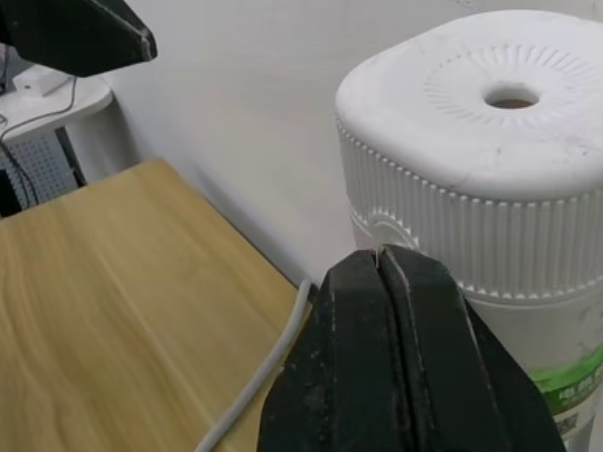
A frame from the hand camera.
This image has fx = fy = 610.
The spot at (574, 157) and the spot at (277, 289) differ in depth, and the closer of them is the spot at (574, 157).
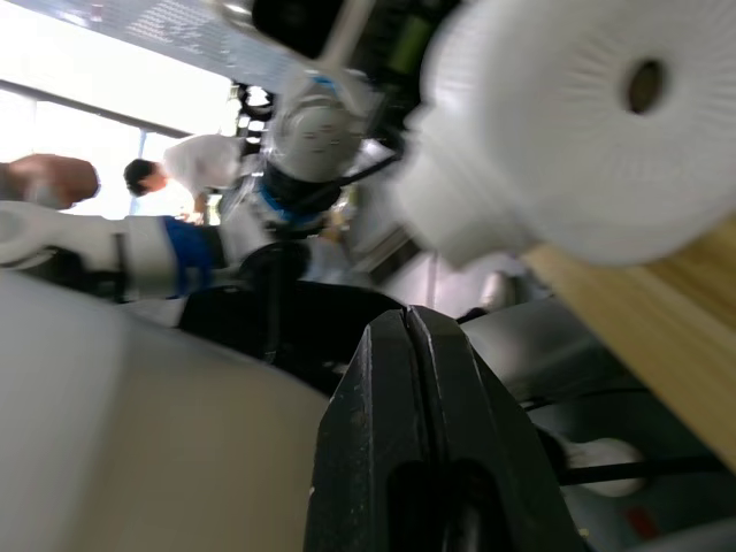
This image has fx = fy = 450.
The spot at (205, 291) and the spot at (581, 373) differ in depth, and the closer of them is the spot at (205, 291).
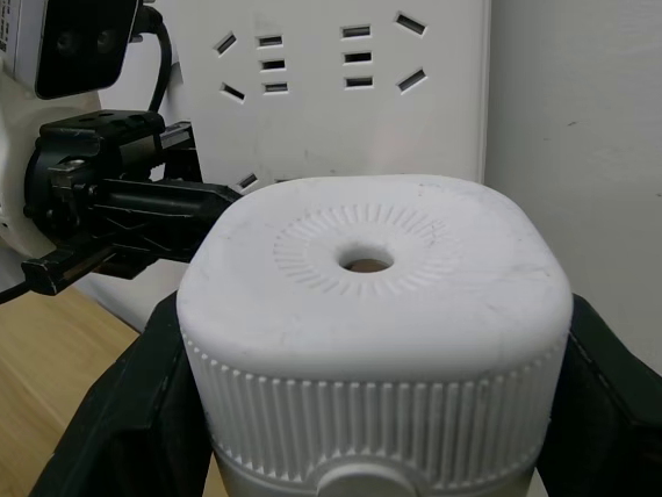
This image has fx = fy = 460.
The spot at (66, 108) and the spot at (36, 271) differ in depth, and the closer of them is the spot at (36, 271).
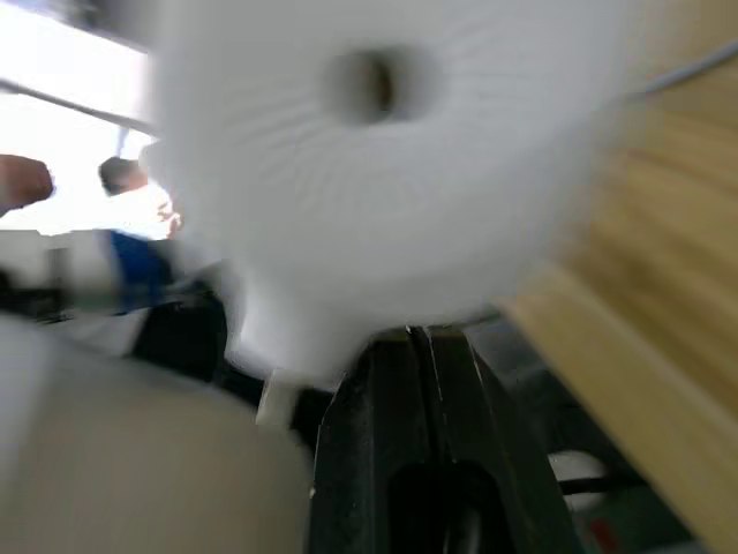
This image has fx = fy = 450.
The spot at (308, 301) and the spot at (712, 132) differ in depth, and the closer of them is the spot at (308, 301).
